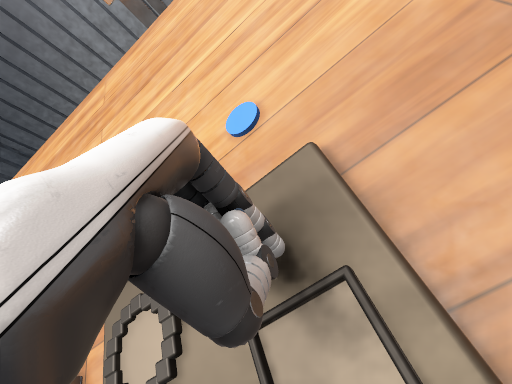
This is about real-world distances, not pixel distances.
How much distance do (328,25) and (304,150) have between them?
0.710 feet

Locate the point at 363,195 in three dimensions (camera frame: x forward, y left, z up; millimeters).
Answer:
(250, -100, -3)

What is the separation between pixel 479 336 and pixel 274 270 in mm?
135

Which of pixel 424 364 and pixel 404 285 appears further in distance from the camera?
pixel 404 285

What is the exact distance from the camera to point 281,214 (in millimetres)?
270

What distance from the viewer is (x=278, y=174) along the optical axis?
0.963ft

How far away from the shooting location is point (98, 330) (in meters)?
0.08

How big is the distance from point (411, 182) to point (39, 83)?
319.7 cm

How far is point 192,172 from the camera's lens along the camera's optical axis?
5.96 inches

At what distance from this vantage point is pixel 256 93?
407 millimetres

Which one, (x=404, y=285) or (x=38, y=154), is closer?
(x=404, y=285)

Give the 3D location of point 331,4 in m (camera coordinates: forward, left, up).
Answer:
(0.393, -0.111, 0.275)

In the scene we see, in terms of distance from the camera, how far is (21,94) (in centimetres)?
246.5

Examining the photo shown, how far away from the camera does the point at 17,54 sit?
7.387 feet

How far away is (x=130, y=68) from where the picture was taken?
2.673 feet

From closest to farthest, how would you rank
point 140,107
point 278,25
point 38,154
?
point 278,25
point 140,107
point 38,154

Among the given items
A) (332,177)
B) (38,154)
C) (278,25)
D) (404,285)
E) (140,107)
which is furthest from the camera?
(38,154)

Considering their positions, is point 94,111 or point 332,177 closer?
point 332,177

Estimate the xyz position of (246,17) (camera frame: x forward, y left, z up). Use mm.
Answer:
(527, 19, 342)

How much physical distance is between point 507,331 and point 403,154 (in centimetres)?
14.5

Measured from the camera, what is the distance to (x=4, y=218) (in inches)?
2.61

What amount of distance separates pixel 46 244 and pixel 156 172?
0.165ft

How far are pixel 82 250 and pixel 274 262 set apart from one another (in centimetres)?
13.3
